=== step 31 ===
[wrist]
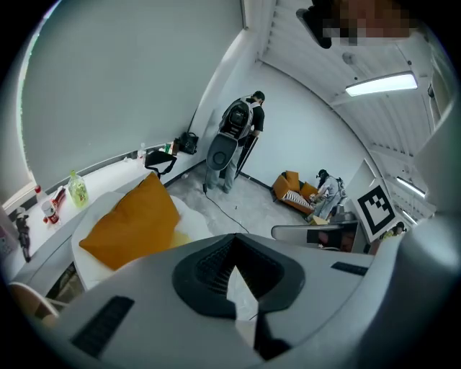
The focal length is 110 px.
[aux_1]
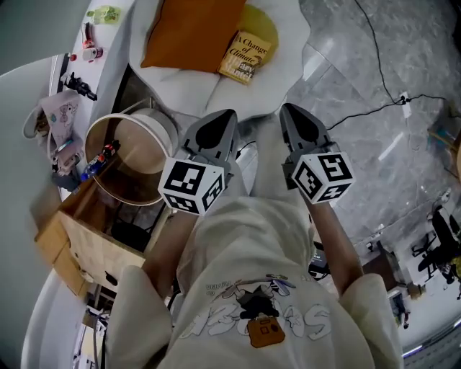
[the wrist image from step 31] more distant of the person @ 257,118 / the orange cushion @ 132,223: The person
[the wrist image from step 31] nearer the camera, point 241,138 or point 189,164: Point 241,138
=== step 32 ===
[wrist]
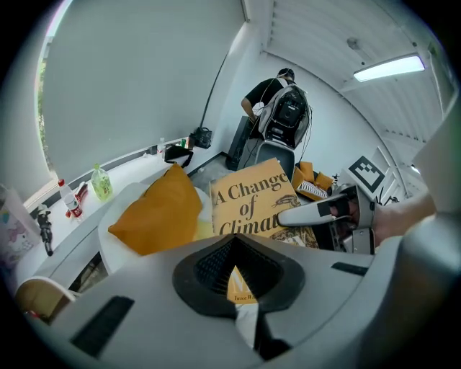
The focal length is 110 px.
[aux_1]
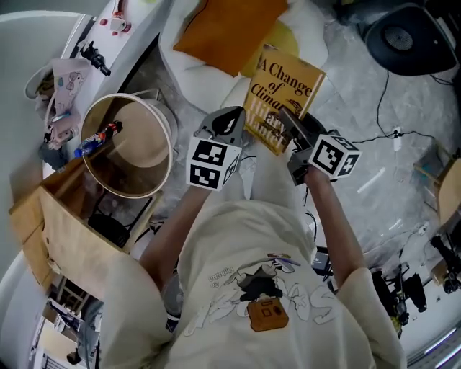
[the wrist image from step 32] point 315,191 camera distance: 2.07 metres
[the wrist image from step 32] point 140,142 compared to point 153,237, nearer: Point 153,237
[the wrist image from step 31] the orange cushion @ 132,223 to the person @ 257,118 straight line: 1.49 metres
